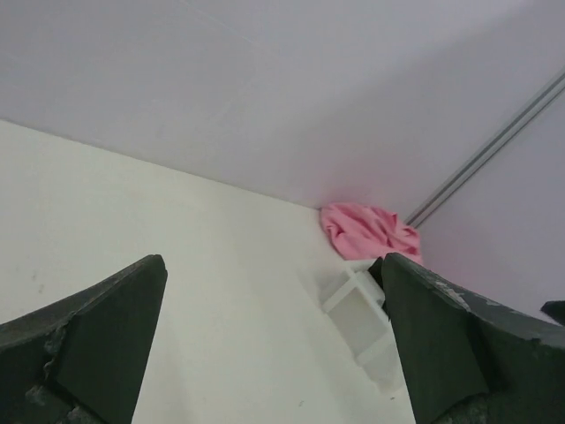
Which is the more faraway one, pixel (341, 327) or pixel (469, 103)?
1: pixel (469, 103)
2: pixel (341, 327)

1

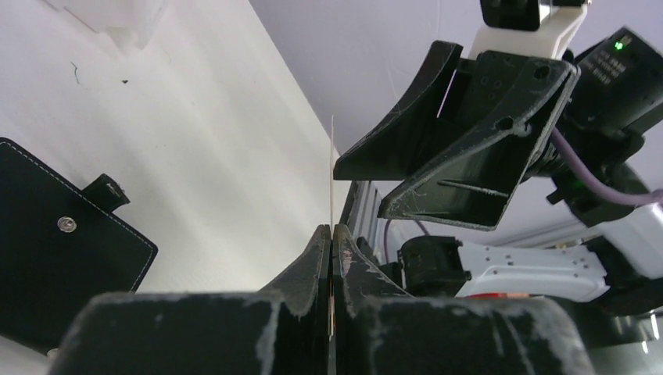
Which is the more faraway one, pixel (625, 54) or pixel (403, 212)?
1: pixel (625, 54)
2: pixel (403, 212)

1

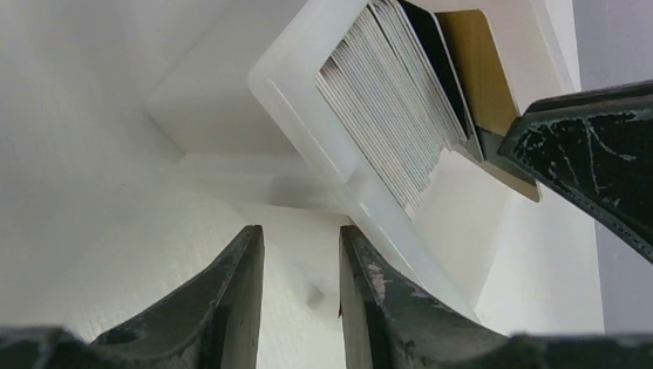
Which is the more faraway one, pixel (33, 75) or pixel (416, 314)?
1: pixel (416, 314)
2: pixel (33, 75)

2

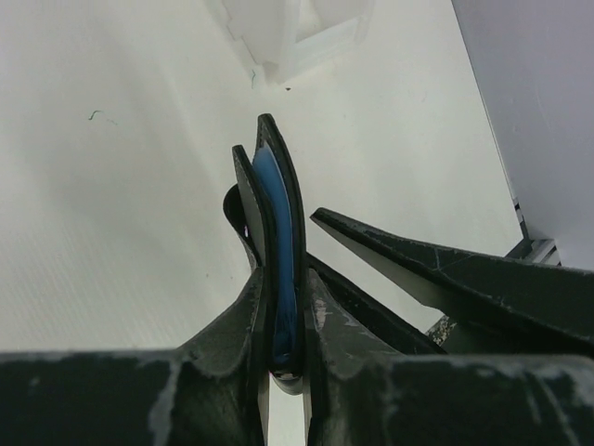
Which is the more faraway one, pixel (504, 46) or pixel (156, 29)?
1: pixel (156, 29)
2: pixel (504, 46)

2

